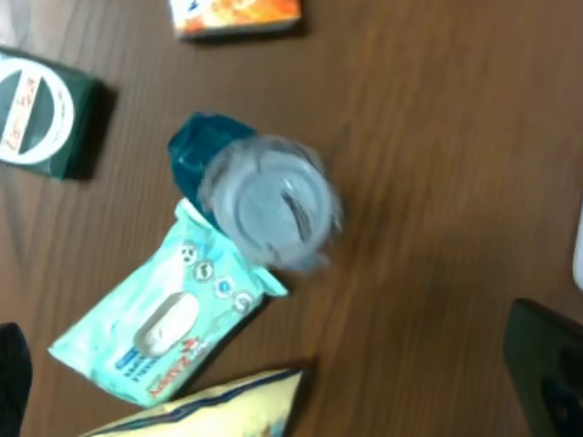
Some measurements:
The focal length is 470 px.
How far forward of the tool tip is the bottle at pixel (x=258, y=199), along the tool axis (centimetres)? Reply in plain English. 4.4 centimeters.
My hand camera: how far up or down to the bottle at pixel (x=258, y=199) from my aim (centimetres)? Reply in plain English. Approximately 1.3 centimeters up.
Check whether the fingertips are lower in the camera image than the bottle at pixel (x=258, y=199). Yes.
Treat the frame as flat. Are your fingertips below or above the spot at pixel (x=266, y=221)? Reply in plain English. In the frame, the fingertips are below the spot at pixel (x=266, y=221).
